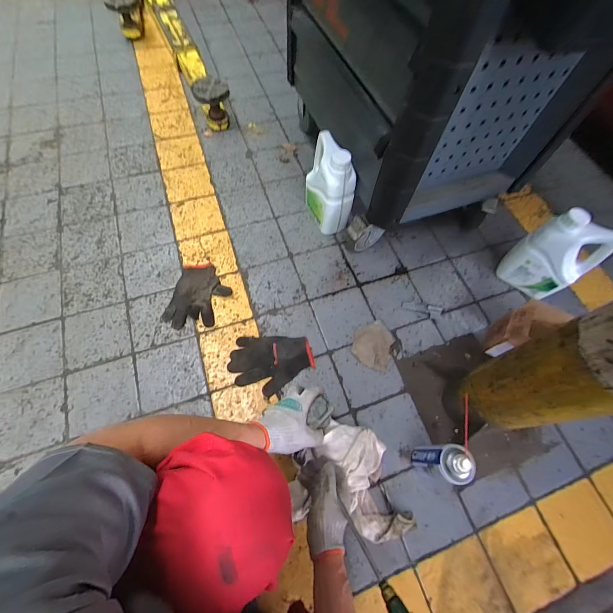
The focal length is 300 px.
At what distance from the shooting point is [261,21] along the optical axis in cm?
152.3

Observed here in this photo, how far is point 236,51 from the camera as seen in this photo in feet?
4.492

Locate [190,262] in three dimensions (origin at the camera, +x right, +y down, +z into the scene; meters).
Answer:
(-0.330, -0.124, 0.860)

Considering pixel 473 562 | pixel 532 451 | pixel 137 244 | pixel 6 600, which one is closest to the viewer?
pixel 6 600

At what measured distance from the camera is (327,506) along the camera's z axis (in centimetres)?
54.4

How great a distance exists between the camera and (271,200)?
3.231 feet

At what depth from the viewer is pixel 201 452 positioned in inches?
12.82

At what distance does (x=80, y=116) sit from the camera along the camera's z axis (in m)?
1.098

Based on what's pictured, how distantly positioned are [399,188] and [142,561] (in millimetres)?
705

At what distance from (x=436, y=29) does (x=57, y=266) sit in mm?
995

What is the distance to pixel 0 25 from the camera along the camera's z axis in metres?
1.314

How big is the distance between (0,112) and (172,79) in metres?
0.615

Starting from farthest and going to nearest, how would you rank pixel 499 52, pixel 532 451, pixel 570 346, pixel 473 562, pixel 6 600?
1. pixel 532 451
2. pixel 473 562
3. pixel 499 52
4. pixel 570 346
5. pixel 6 600

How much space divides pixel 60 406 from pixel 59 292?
30.1 cm

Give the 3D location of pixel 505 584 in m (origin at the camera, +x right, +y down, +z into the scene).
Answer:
(0.388, 0.543, 0.592)

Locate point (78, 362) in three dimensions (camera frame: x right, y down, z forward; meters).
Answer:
(-0.543, 0.134, 0.723)

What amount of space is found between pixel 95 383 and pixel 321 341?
0.544 meters

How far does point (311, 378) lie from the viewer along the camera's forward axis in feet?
2.450

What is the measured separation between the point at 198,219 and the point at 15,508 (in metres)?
0.860

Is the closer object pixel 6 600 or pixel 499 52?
pixel 6 600

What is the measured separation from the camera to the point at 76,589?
152 millimetres

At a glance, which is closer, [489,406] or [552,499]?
[489,406]

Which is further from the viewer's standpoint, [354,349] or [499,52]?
[354,349]
